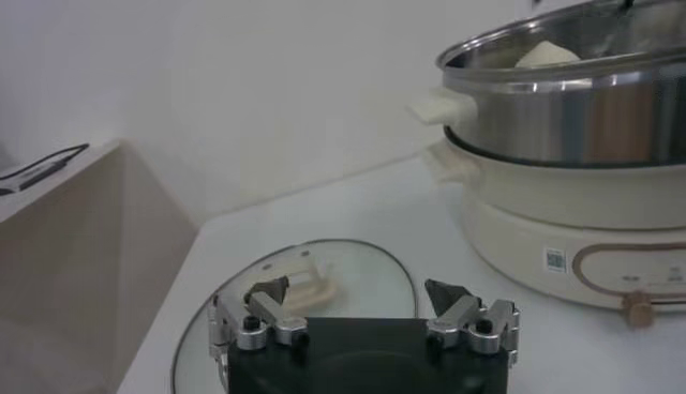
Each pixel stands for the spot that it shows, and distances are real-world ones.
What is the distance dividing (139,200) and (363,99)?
1.569 ft

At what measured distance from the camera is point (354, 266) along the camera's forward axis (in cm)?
45.7

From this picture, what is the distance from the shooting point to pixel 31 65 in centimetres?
57.2

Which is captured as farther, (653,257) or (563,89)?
(653,257)

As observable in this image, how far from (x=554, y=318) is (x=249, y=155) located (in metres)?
0.55

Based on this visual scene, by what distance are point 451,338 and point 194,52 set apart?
23.94 inches

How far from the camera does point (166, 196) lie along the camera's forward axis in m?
0.69

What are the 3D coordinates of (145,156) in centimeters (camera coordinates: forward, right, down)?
(65.4, -37.2, -7.8)

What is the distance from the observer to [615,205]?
0.834ft

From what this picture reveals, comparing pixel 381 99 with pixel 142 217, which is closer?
pixel 381 99

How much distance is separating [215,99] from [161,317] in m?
0.37

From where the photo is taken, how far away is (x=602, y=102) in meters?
0.22

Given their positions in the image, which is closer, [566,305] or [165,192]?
[566,305]

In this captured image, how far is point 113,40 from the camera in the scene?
0.57 m

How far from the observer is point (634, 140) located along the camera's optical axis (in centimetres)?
22.4

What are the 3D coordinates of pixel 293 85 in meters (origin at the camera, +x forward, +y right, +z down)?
(0.621, -0.090, -0.200)

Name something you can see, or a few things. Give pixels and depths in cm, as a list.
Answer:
- steamer wall [568, 118]: 23.7 cm
- lid [364, 281]: 42.7 cm

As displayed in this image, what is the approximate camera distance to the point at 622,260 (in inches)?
10.83
